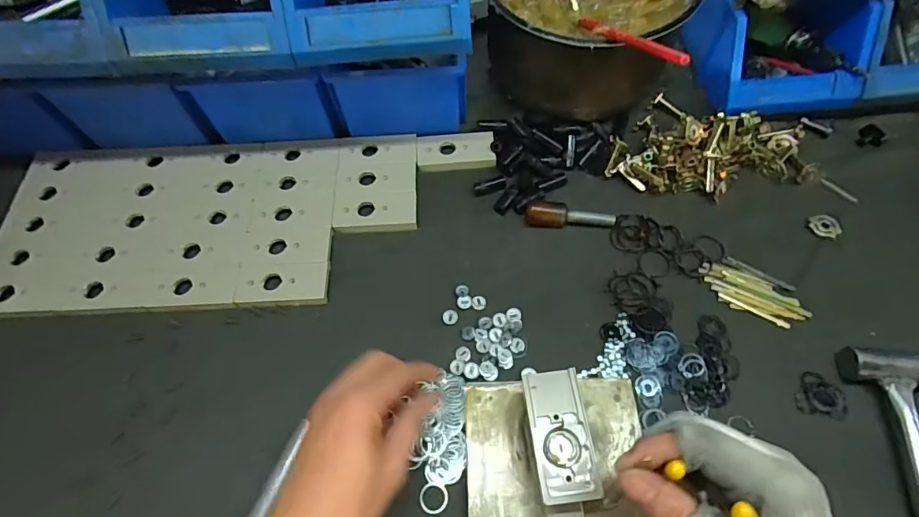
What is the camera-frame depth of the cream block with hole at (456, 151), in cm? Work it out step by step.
Opposite edges: (417, 159), (494, 153)
Real size across the view ~ 9.2 cm
Apparent size = sqrt((494 - 417)**2 + (159 - 153)**2) = 77 px
Focal length ~ 480 px
Depth = focal length * real size / apparent size = 480 * 9.2 / 77 = 57.4 cm
